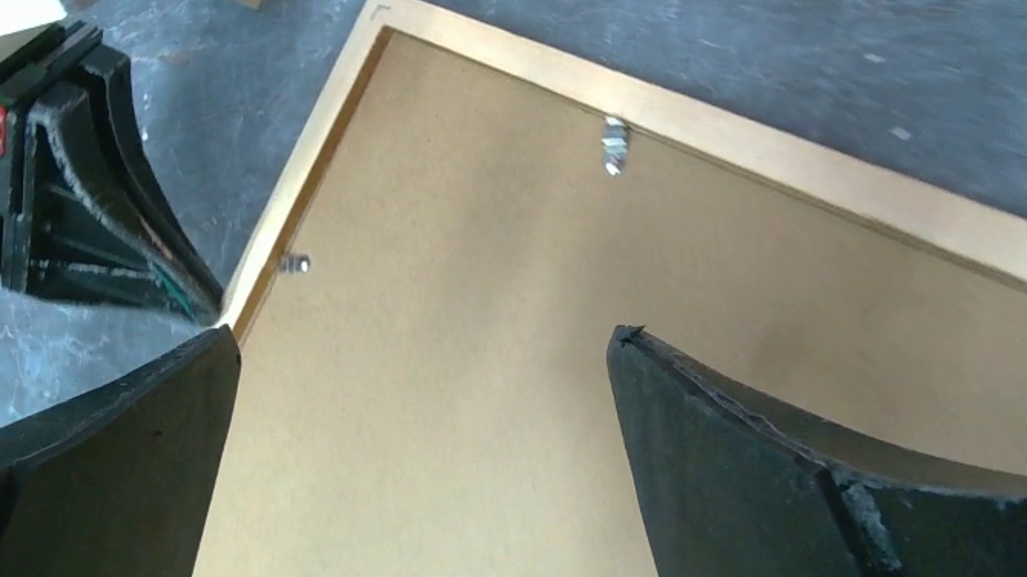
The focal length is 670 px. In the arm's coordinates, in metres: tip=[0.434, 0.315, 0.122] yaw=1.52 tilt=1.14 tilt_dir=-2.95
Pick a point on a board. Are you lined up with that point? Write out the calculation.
Board: pixel (424, 510)
Going straight down, the gripper lands at: (554, 362)
Error right in the picture ≈ -0.055 m
Error up in the picture ≈ -0.055 m
Picture right, in the arm's axes = (cos(yaw), sin(yaw)) = (cos(1.52), sin(1.52)) = (0.051, 0.999)
Picture up, in the arm's axes = (-sin(yaw), cos(yaw)) = (-0.999, 0.051)
Move = error right · picture right + error up · picture up = -0.055 · (0.051, 0.999) + (-0.055) · (-0.999, 0.051) = (0.052, -0.058) m
Target = tip + move = (0.434, 0.315) + (0.052, -0.058) = (0.486, 0.257) m
Length of the move = √(0.052² + (-0.058)²) = 0.078 m
Lined up (within 0.02 m)? 0.078 ≥ 0.02, so no
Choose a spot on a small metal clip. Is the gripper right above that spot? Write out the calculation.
Small metal clip: pixel (614, 128)
Going straight down, the gripper lands at: (554, 362)
Error right in the picture ≈ 0.027 m
Error up in the picture ≈ 0.081 m
Picture right, in the arm's axes = (cos(yaw), sin(yaw)) = (cos(1.52), sin(1.52)) = (0.051, 0.999)
Picture up, in the arm's axes = (-sin(yaw), cos(yaw)) = (-0.999, 0.051)
Move = error right · picture right + error up · picture up = 0.027 · (0.051, 0.999) + 0.081 · (-0.999, 0.051) = (-0.080, 0.031) m
Target = tip + move = (0.434, 0.315) + (-0.080, 0.031) = (0.354, 0.346) m
Length of the move = √((-0.080)² + 0.031²) = 0.086 m
Lined up (within 0.02 m)? 0.086 ≥ 0.02, so no
